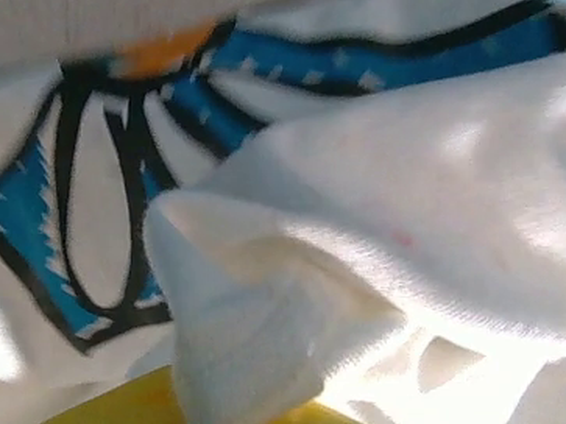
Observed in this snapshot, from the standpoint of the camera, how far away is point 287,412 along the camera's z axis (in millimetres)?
79

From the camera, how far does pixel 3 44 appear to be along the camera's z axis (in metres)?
0.257

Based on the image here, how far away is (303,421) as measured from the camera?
0.076 m

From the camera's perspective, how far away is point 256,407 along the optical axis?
0.079 metres

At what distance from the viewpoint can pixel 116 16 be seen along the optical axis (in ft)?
0.937

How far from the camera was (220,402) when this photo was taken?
0.259 feet

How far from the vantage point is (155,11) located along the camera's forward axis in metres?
0.297

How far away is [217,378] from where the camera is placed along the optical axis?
8.3cm
